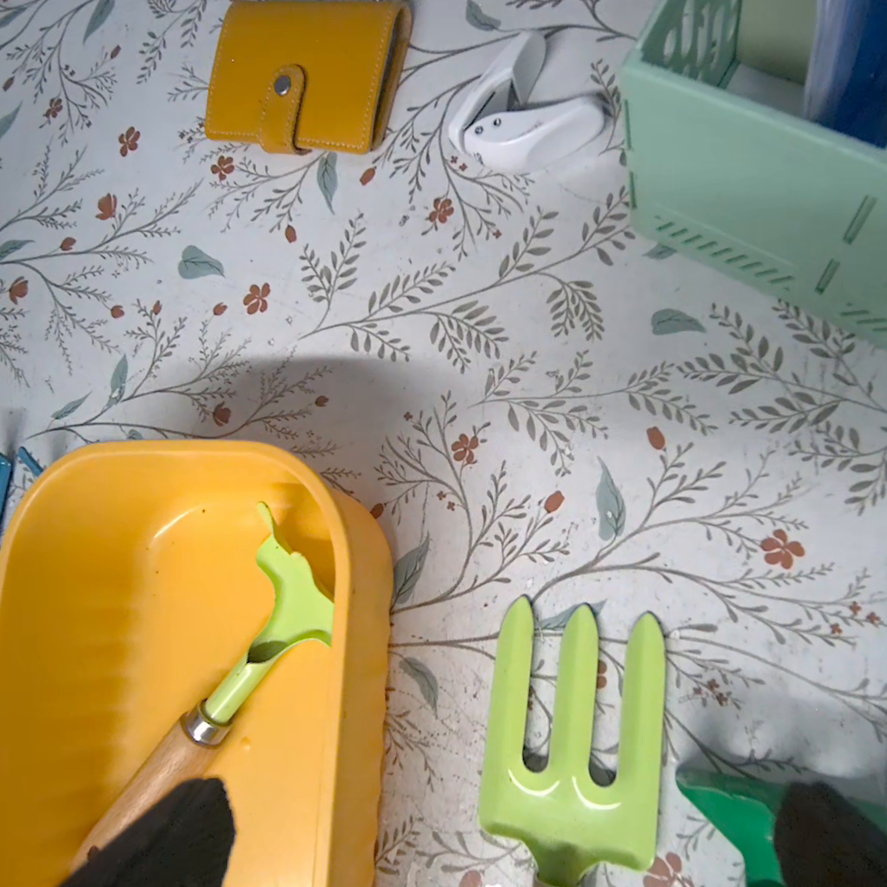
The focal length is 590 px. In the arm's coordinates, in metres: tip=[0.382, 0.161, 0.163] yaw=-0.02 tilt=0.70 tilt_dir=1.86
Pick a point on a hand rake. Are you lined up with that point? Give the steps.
Hand rake: pixel (292, 589)
Where the gripper would land if lowered vertically: (608, 687)
Offset right in the image ≈ -0.146 m
Offset up in the image ≈ 0.036 m
Image right, in the arm's axes = (cos(yaw), sin(yaw)) = (cos(-0.02), sin(-0.02)) = (1.000, -0.020)
Image up, in the arm's axes = (-sin(yaw), cos(yaw)) = (0.020, 1.000)
Move = offset right × image right + offset up × image up = -0.146 × (1.000, -0.020) + 0.036 × (0.020, 1.000) = (-0.145, 0.039) m
Target = tip + move = (0.382, 0.161) + (-0.145, 0.039) = (0.237, 0.200) m
Length of the move = √((-0.145)² + 0.039²) = 0.150 m
Lined up (within 0.02 m)? 0.150 ≥ 0.02, so no
